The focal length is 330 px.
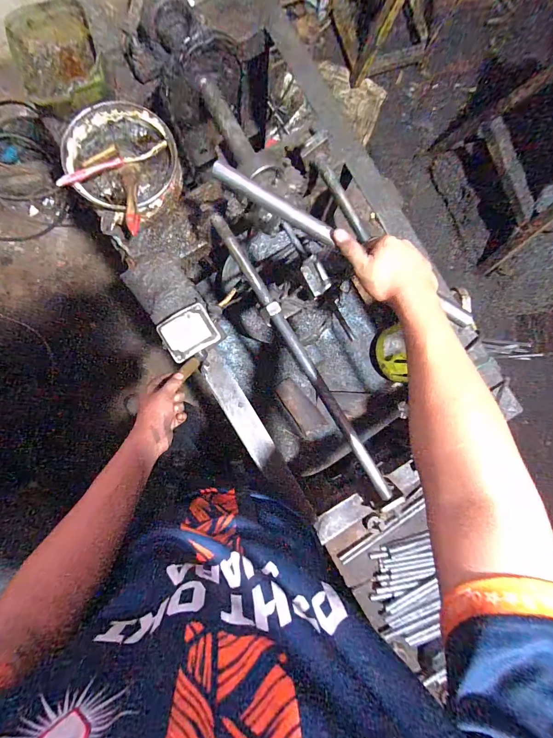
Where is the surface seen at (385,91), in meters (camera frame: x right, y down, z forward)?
(0.457, -1.162, 1.372)

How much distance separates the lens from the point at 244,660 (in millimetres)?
222

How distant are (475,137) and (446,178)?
164 millimetres

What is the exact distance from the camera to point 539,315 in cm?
141.4

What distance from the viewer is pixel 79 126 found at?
1.754 feet

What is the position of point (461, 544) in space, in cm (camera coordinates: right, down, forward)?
(13.5, 12.9, 23.9)

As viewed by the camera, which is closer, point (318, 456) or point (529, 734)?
point (529, 734)

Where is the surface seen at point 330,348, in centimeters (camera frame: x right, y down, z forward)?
(16.7, -6.4, 102.1)

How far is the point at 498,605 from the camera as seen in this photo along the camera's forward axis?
201mm

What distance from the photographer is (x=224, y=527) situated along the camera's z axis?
402mm

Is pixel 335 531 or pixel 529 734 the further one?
pixel 335 531

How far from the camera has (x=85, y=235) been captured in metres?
1.286

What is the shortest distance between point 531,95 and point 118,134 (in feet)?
3.861

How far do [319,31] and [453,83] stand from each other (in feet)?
1.909

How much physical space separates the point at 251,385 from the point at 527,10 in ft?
5.109

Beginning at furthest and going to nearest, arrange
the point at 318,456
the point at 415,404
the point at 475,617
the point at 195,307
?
the point at 318,456
the point at 195,307
the point at 415,404
the point at 475,617

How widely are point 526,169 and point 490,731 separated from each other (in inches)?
54.87

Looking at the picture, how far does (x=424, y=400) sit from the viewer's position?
11.99 inches

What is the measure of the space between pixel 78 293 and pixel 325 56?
142.3 cm

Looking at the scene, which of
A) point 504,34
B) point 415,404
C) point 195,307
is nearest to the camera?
point 415,404

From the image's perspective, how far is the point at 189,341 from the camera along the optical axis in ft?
1.767

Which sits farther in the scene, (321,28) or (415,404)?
(321,28)

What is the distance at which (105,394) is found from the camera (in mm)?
1342
